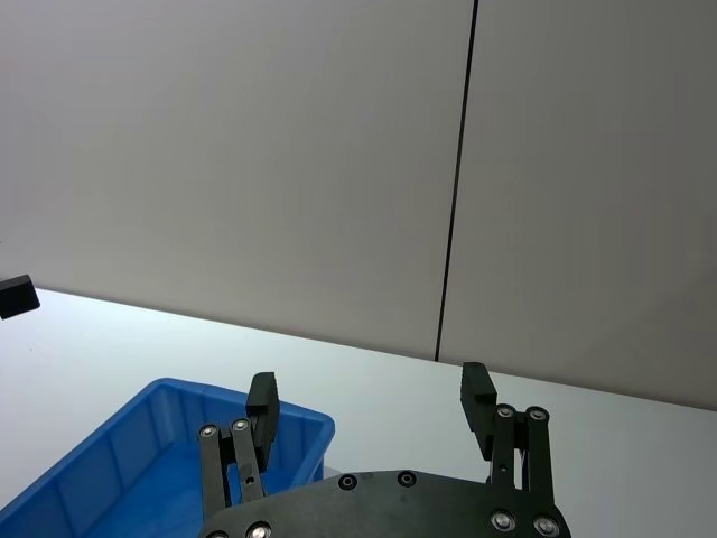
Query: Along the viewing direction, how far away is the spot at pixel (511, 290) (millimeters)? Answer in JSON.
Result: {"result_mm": 517}
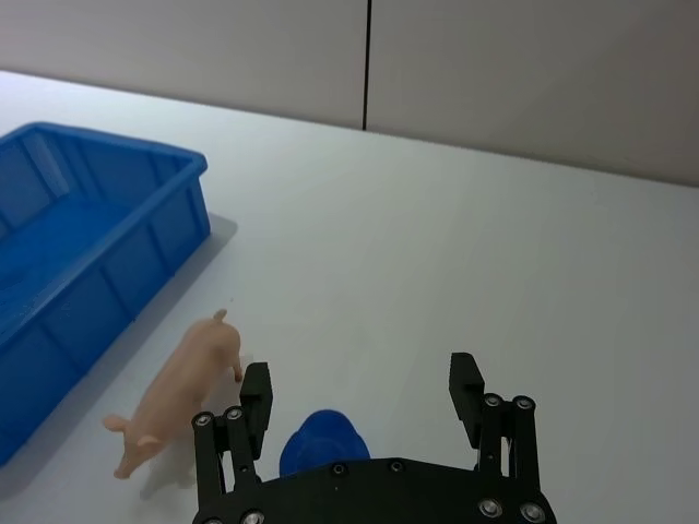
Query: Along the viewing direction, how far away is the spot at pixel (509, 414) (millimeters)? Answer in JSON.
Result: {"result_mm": 147}
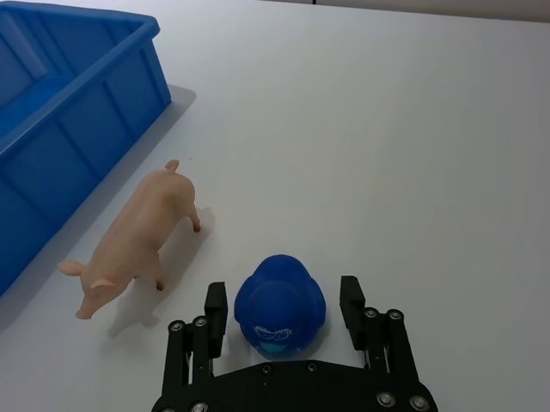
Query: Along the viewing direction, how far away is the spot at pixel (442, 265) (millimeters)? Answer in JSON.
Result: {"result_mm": 198}
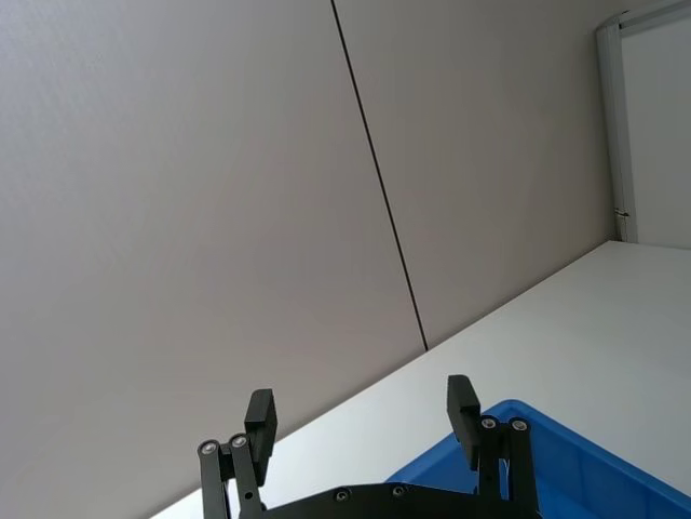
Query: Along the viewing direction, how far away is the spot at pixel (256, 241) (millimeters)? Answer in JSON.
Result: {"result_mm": 481}
